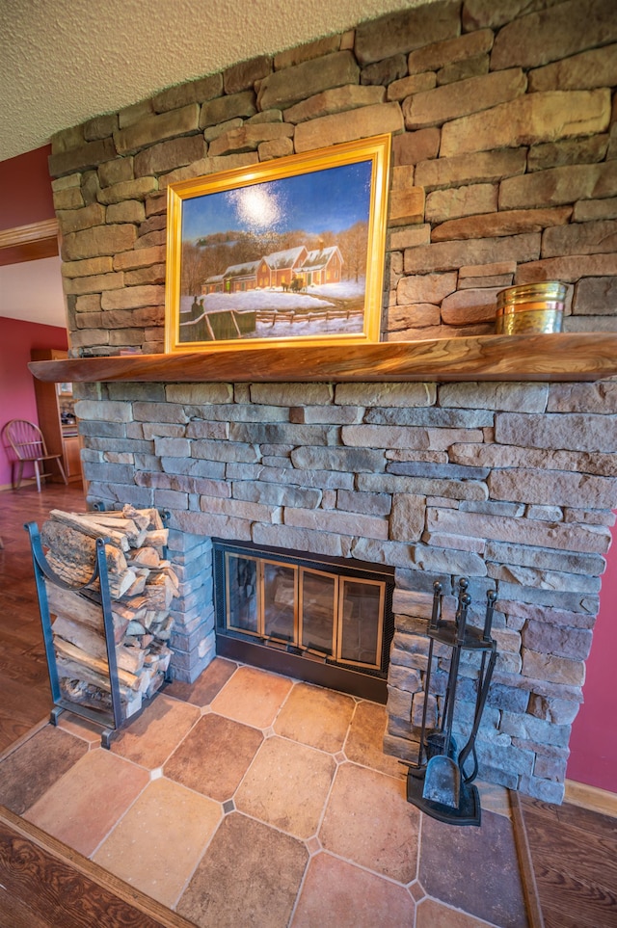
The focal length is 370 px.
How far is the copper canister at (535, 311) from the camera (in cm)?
93.4
